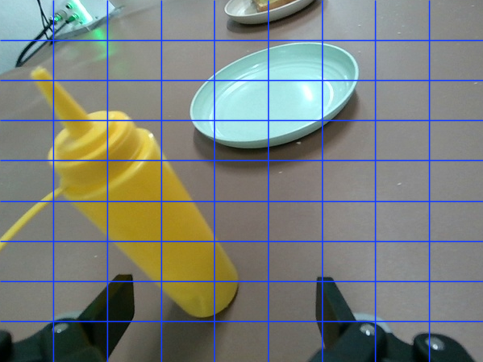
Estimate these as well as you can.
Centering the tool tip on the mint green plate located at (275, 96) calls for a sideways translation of 45 mm to the right.
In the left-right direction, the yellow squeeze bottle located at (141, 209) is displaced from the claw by 37 mm to the left.
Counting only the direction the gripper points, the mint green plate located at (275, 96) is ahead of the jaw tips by 232 mm.
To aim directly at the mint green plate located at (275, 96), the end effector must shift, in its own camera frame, up.
